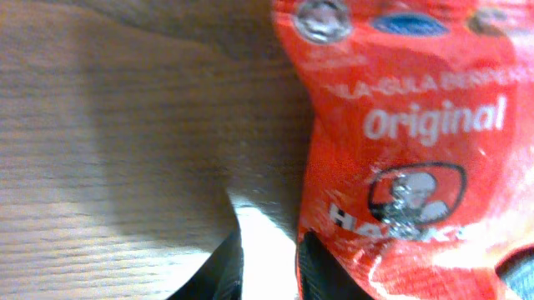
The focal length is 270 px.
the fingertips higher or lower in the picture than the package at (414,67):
Lower
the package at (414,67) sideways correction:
Right: 3.7cm
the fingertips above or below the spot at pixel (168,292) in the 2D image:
Above
